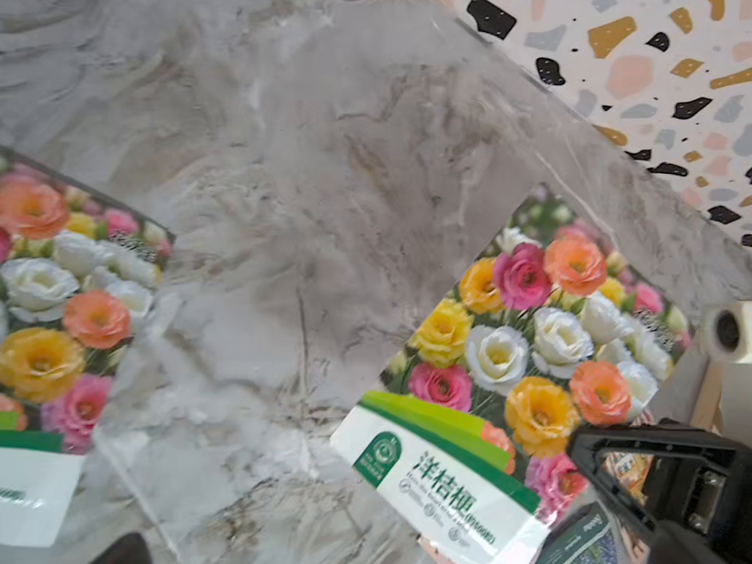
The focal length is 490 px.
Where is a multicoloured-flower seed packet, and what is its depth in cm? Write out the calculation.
Position in the image: (551, 343)
Edges: (411, 522), (625, 259)
Size in the image = sqrt((625 - 411)^2 + (522 - 259)^2) = 339 px
Real size: about 17.0 cm
Depth = focal length * real size / size in the image = 490 * 17.0 / 339 = 24.6 cm
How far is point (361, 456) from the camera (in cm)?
24.6
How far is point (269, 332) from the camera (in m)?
0.339
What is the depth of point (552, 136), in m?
0.575
